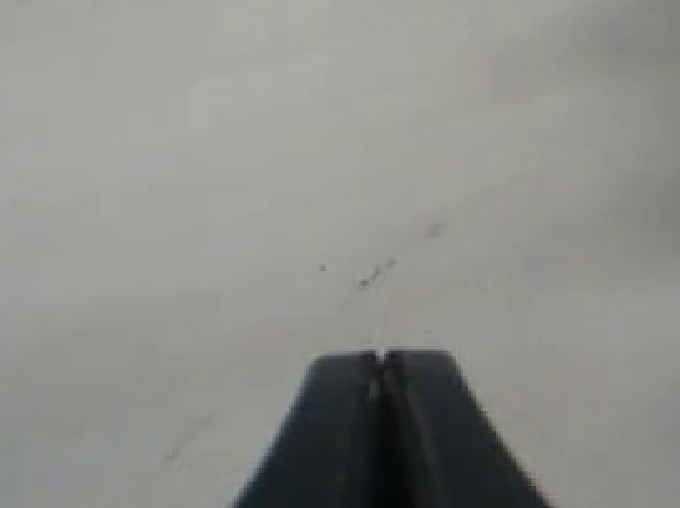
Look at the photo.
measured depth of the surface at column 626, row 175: 0.379 m
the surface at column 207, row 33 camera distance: 0.512 m
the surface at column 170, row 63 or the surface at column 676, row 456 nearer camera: the surface at column 676, row 456
